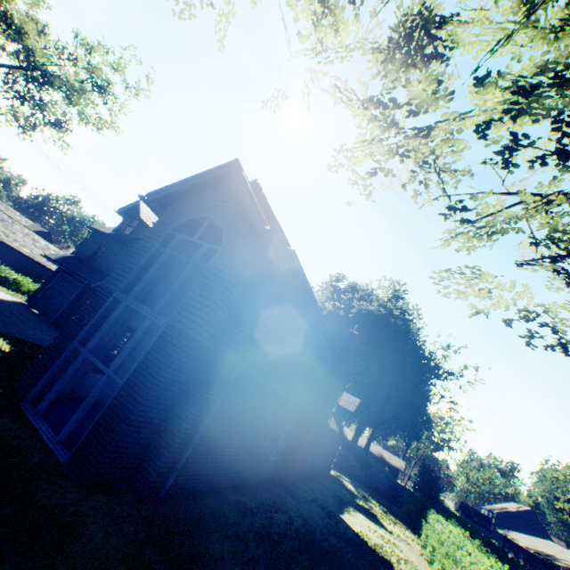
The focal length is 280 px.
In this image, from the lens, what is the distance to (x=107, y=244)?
2097 centimetres

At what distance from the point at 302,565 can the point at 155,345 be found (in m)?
7.43

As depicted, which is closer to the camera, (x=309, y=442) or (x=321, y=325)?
(x=321, y=325)

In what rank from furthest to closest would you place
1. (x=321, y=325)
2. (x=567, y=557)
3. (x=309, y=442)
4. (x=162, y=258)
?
(x=567, y=557) > (x=309, y=442) > (x=321, y=325) > (x=162, y=258)

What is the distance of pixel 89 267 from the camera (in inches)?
769

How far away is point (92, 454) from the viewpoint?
237 inches

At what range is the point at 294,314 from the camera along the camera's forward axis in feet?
33.2

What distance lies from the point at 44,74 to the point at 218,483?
29.1 meters

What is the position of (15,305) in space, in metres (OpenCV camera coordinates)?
(-16.29, 1.27, 17.23)

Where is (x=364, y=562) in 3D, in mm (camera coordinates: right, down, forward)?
(3059, 10647, 10938)

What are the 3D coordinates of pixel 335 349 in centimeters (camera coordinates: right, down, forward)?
(256, 329, 1451)

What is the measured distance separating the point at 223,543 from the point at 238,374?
3.77 metres

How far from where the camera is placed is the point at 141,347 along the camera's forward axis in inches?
441

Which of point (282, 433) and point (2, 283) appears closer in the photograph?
point (282, 433)

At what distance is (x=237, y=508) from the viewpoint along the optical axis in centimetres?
852

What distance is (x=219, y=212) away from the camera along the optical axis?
897 centimetres

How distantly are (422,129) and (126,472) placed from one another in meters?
8.54

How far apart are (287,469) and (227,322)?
997 centimetres

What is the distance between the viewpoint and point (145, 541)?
5.13m

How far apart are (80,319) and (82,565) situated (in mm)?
5961

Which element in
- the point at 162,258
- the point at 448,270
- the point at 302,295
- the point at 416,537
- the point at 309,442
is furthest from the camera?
the point at 416,537

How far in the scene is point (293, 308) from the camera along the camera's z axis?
9.91 metres

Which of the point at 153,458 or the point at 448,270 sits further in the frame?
the point at 153,458
